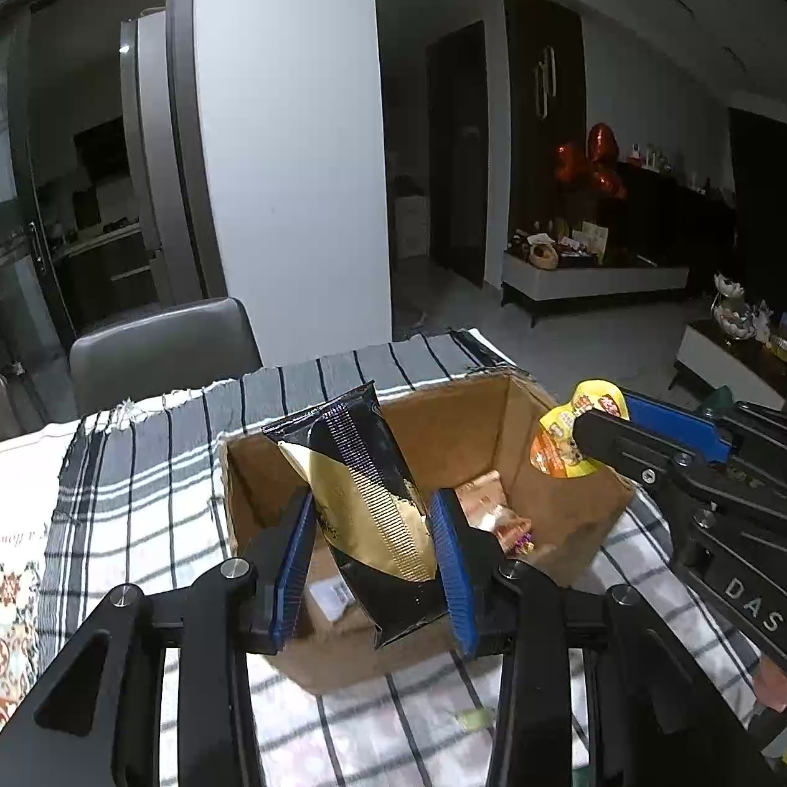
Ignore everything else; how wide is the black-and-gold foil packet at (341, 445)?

3.3 cm

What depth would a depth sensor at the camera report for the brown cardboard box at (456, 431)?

31.4 cm

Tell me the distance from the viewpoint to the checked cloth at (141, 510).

38.2 cm

